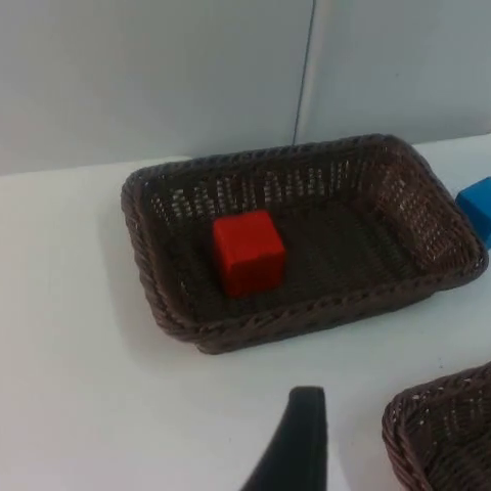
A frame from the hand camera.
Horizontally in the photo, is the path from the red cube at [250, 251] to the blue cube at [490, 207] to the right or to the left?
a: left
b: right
b
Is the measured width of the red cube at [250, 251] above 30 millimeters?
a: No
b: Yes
b
